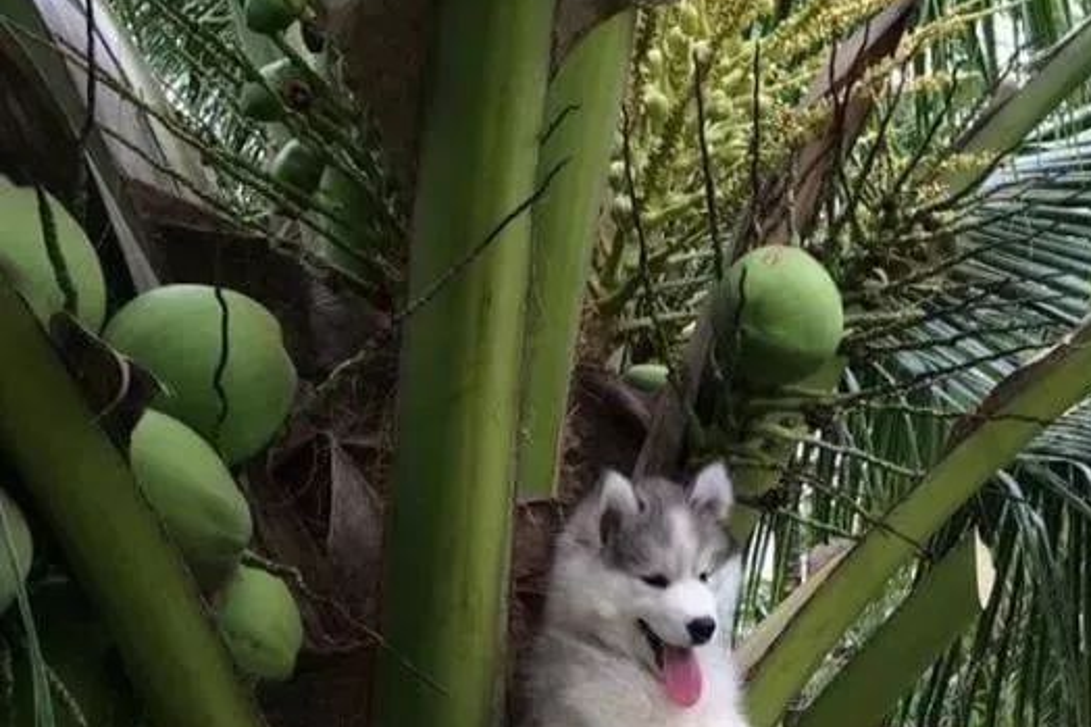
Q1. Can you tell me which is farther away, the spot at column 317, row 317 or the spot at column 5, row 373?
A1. spot at column 317, row 317

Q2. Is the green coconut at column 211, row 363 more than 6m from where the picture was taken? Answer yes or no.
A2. No.

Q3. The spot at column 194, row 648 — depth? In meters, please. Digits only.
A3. 2.49

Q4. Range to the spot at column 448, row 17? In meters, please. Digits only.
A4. 2.65

